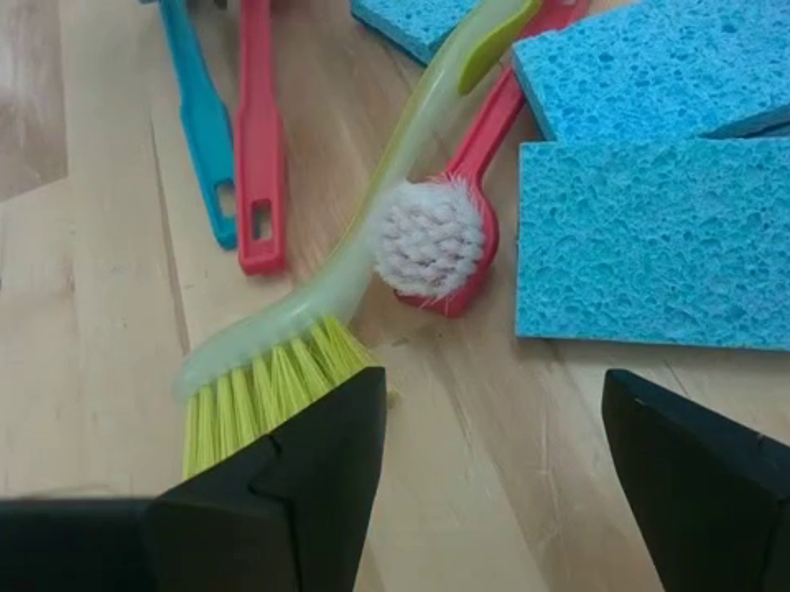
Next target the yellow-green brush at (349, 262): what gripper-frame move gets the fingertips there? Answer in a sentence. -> You'd move 4.2 cm left, 0.4 cm up and 7.5 cm forward.
